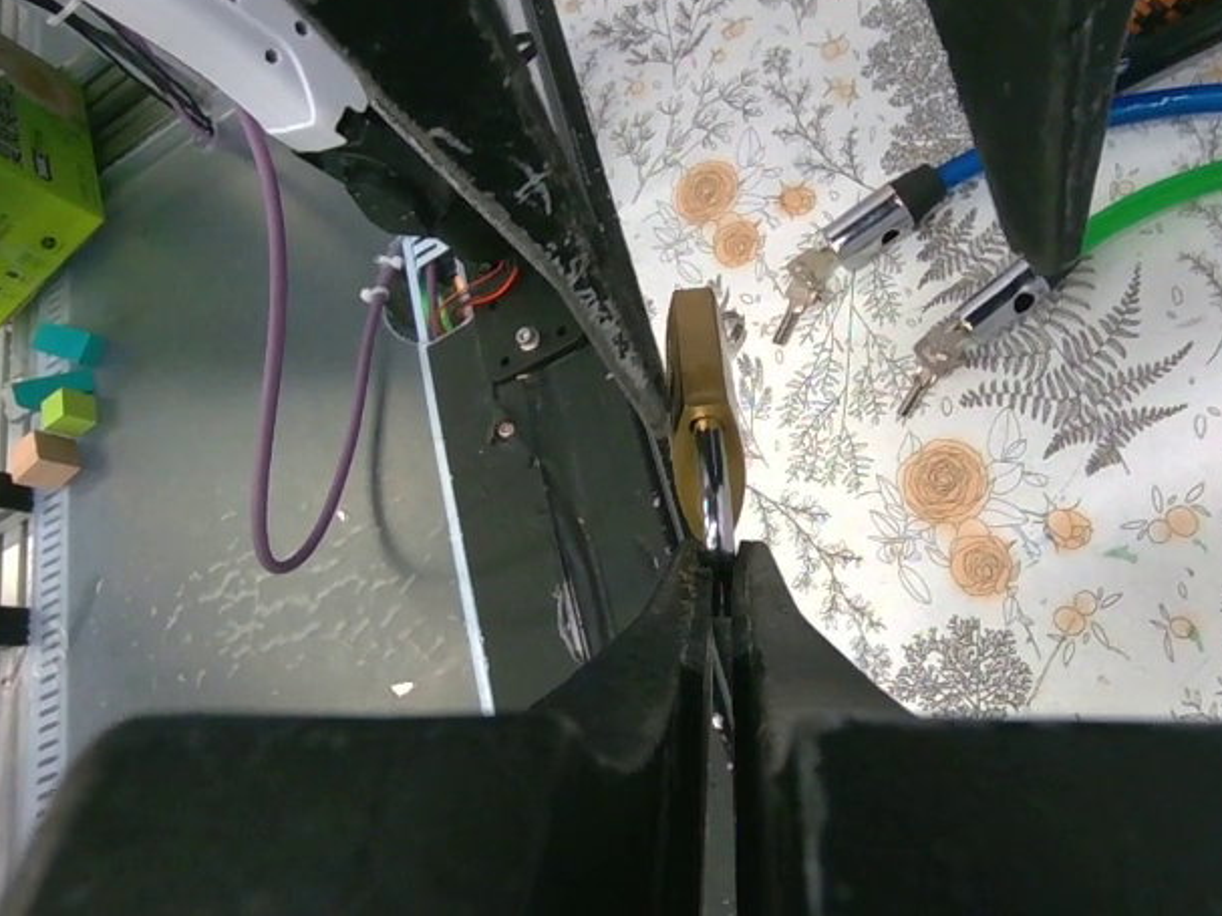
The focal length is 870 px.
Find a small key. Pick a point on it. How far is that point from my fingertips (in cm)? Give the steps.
Where the fingertips would meet: at (724, 554), depth ≈ 14.9 cm
Small key: at (812, 264), depth ≈ 44.8 cm
Ahead = object depth - fingertip depth = 44.8 - 14.9 = 29.9 cm
Right of the fingertips ≈ 4.4 cm
Down from the fingertips ≈ -11.2 cm
Total distance = sqrt(ahead^2 + right^2 + down^2) = sqrt(29.9^2 + 4.4^2 + (-11.2)^2) = 32.2 cm
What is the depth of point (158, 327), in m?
0.662
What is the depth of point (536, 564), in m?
0.468
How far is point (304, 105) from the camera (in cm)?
38.4
